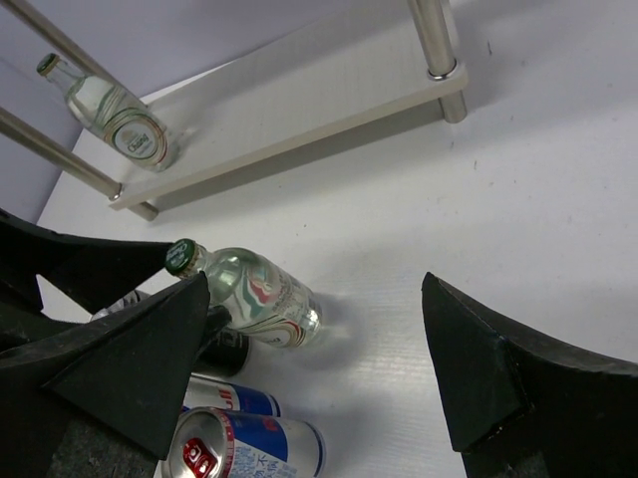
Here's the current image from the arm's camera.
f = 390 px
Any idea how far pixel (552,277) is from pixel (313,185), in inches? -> 10.7 in
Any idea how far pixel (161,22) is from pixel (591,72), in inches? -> 25.1 in
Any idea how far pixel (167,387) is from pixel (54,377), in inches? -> 2.0 in
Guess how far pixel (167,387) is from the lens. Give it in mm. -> 114 mm
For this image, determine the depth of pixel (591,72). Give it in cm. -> 37.2 cm
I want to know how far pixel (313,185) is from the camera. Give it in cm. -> 47.4 cm
